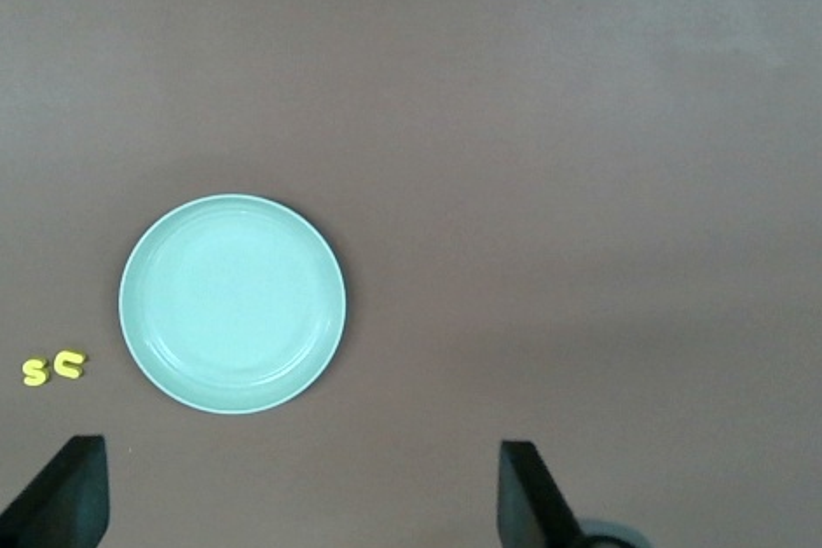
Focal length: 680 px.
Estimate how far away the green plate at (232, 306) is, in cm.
59.7
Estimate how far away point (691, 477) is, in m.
0.66
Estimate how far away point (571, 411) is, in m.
0.65
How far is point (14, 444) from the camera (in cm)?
62.5
